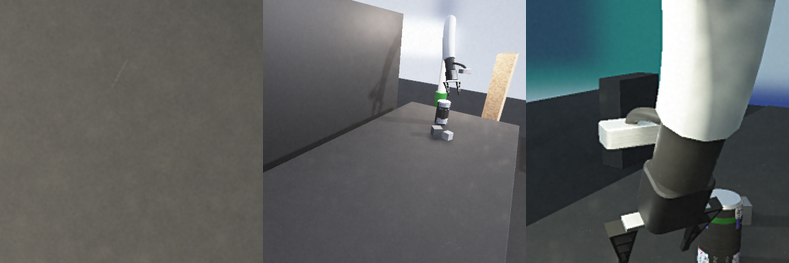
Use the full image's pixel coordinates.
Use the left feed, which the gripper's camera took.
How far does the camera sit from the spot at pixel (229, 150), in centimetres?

Approx. 25.2 centimetres

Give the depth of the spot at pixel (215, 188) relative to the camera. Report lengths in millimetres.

Approx. 251 millimetres

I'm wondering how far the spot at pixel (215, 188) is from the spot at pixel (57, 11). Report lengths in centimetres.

Approx. 7.6 centimetres

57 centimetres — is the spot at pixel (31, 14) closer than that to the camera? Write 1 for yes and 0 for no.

1

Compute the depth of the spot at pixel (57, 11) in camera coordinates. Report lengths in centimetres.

Approx. 24.5 centimetres

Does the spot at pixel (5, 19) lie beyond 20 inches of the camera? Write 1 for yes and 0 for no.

0

